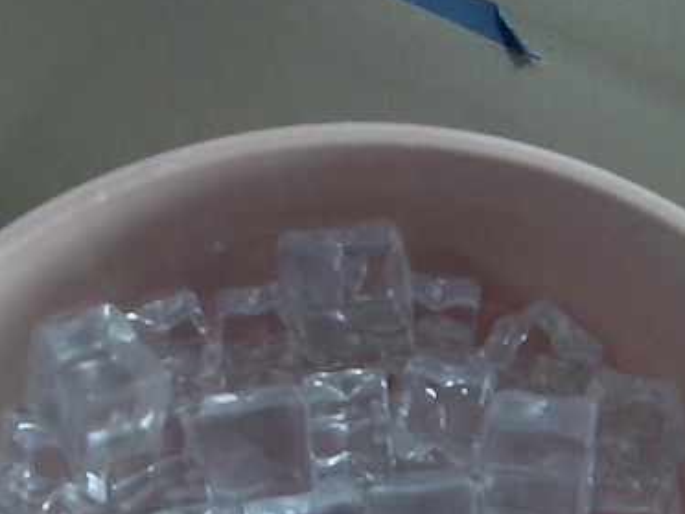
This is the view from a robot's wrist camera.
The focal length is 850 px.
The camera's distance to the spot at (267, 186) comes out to 15.6cm.
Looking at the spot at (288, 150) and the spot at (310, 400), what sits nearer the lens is the spot at (288, 150).
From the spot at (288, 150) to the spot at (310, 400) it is 6.2cm.
